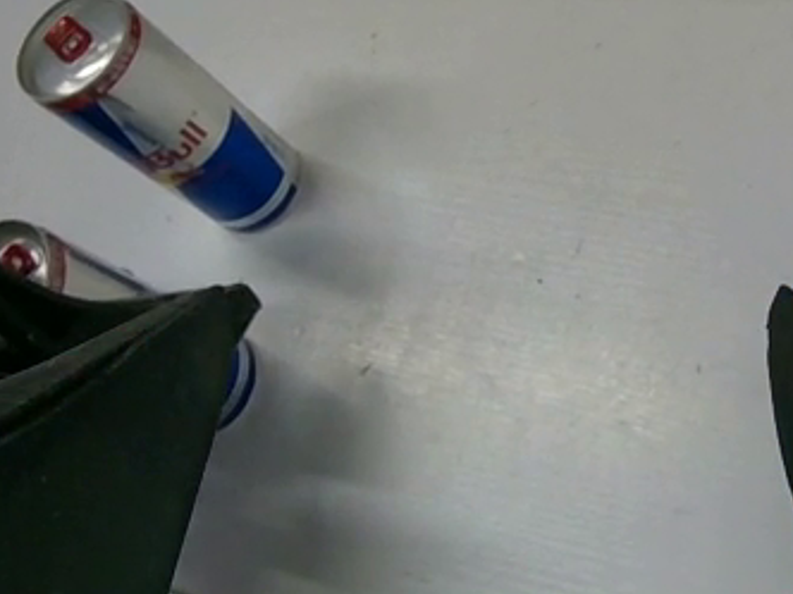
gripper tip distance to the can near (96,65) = 11 inches
